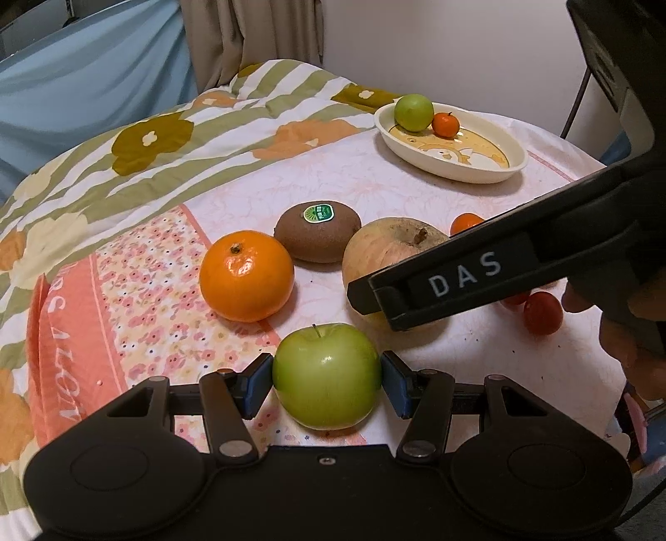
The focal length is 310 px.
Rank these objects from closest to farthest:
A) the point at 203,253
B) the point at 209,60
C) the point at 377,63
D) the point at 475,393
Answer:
the point at 475,393
the point at 203,253
the point at 209,60
the point at 377,63

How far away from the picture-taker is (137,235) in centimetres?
26.1

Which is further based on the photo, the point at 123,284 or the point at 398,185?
the point at 398,185

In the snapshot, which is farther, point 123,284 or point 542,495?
point 123,284

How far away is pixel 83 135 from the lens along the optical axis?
89.4 cm

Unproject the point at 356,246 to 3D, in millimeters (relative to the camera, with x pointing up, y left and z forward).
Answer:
(24, -15, 171)

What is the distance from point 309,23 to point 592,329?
61.95 inches

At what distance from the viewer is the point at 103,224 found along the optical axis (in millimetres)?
546

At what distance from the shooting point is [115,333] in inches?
7.69

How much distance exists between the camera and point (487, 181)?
0.28 m

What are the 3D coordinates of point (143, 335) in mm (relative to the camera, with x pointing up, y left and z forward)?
(-33, 134, 197)

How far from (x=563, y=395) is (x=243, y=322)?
0.23m

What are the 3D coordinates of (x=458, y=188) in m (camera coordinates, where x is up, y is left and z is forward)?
(0.107, -0.139, 0.298)

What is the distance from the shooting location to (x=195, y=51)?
901mm

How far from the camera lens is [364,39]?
1.02 metres

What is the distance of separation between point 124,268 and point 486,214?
1.137 ft

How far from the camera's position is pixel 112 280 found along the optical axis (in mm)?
227

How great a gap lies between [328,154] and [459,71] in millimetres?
930

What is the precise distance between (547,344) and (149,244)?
0.35 metres

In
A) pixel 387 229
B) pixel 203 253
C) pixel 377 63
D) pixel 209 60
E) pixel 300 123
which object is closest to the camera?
pixel 387 229

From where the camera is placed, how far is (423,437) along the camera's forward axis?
6.7cm

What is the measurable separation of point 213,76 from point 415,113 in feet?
3.64
